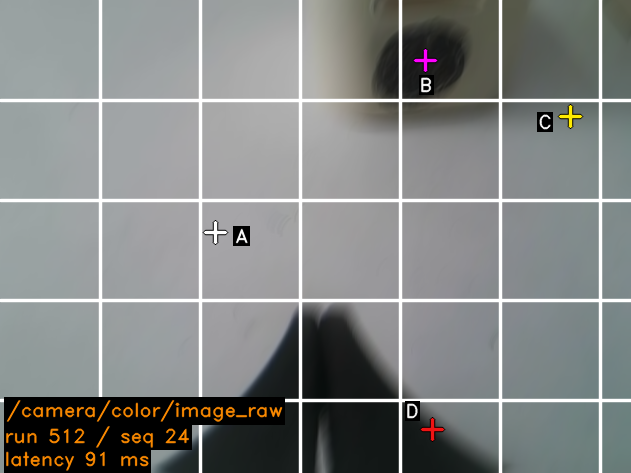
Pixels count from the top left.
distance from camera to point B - 34.9 cm
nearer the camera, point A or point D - point D
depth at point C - 38.9 cm
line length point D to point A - 26.4 cm
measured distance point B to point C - 13.4 cm
